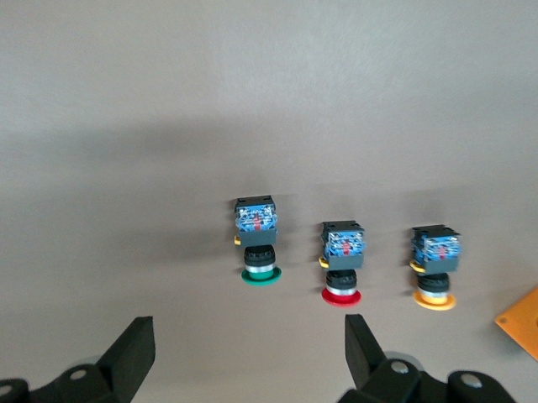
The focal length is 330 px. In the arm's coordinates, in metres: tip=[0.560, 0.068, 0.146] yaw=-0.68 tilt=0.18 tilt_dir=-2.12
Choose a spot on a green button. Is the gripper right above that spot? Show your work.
Green button: pixel (256, 238)
Spot straight below the gripper: (253, 231)
Gap right in the picture ≈ 0.003 m
Gap up in the picture ≈ -0.007 m
Picture right, in the arm's axes = (cos(yaw), sin(yaw)) = (cos(-0.68), sin(-0.68)) = (0.778, -0.629)
Picture up, in the arm's axes = (-sin(yaw), cos(yaw)) = (0.629, 0.778)
Move = gap right × picture right + gap up × picture up = 0.003 × (0.778, -0.629) + (-0.007) × (0.629, 0.778) = (-0.002, -0.007) m
Target = tip + move = (0.560, 0.068) + (-0.002, -0.007) = (0.558, 0.061) m
Length of the move = √((-0.002)² + (-0.007)²) = 0.007 m
Lined up (within 0.02 m)? 0.007 < 0.02, so yes
